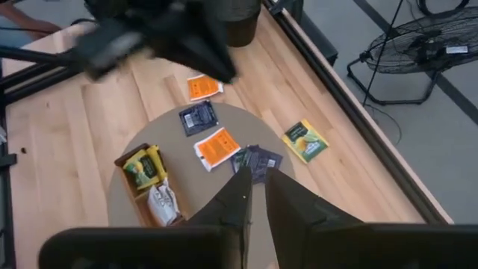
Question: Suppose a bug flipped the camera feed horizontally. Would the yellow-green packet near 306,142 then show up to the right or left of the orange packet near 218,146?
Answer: left

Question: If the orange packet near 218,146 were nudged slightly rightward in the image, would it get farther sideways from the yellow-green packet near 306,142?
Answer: no

